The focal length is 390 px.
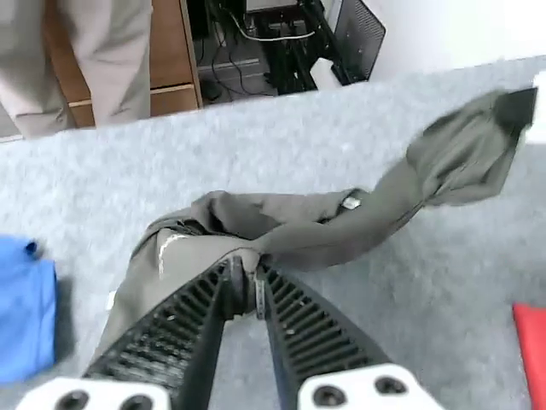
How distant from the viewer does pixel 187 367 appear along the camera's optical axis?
8.3 cm

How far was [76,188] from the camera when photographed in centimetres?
48.8

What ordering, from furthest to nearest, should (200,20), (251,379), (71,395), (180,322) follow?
(200,20), (251,379), (180,322), (71,395)

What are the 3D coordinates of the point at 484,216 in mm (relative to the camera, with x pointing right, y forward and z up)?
(247, 436, -19)

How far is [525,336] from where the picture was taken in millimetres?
356

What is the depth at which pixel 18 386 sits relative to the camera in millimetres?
349

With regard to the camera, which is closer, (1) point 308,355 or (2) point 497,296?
(1) point 308,355

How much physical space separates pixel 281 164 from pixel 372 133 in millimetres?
128

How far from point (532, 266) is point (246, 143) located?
35.1 cm

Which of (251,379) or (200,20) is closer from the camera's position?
(251,379)

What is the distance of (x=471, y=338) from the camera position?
0.366 metres

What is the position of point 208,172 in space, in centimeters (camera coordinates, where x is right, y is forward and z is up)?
(-6.9, 49.0, 3.5)

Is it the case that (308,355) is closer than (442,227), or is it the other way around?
(308,355)

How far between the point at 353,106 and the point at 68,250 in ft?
1.326

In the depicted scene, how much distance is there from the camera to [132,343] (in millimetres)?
89

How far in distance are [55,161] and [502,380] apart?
0.556 m

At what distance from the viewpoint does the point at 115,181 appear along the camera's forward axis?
1.608 ft

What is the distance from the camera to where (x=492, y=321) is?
1.225 feet

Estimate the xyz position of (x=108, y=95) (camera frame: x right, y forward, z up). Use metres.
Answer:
(-0.350, 0.883, 0.237)

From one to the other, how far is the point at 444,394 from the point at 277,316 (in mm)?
321

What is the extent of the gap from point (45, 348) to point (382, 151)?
0.420 meters

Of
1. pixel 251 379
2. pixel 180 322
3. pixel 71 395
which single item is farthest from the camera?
pixel 251 379

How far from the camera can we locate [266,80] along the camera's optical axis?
1.385 meters
